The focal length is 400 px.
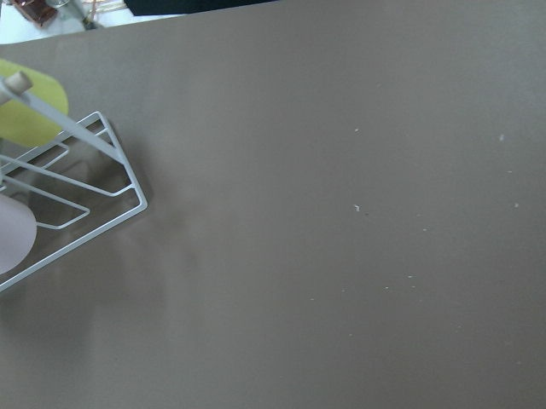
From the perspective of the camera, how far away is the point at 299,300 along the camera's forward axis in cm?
40.0

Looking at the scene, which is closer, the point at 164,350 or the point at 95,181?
the point at 164,350

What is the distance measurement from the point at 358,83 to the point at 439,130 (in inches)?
3.99

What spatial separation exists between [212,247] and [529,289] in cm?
31.3

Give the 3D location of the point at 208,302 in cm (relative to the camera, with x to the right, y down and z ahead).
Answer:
(-6.7, 9.9, 41.2)

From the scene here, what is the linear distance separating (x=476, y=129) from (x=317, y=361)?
28.7 cm

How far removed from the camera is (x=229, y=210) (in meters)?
0.429

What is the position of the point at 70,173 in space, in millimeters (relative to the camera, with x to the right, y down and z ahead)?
(-236, -39, 462)

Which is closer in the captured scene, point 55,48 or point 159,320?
point 159,320

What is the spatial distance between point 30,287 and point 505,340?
49.3cm

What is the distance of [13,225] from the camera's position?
345mm

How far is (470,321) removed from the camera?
1.231 feet

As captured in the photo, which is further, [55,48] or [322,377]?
[55,48]

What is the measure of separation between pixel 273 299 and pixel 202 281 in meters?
0.077

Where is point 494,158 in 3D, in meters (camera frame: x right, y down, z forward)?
(0.225, -0.049, 0.404)

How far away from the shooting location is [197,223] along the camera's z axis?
43.1cm

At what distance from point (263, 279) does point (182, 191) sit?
132 mm

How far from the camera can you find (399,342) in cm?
38.0

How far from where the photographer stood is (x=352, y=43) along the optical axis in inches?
17.74

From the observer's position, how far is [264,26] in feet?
1.542

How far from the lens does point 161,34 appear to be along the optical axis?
0.486 m

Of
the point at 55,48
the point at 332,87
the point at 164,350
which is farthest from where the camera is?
the point at 55,48

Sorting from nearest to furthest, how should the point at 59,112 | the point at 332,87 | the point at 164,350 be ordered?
the point at 59,112 → the point at 164,350 → the point at 332,87
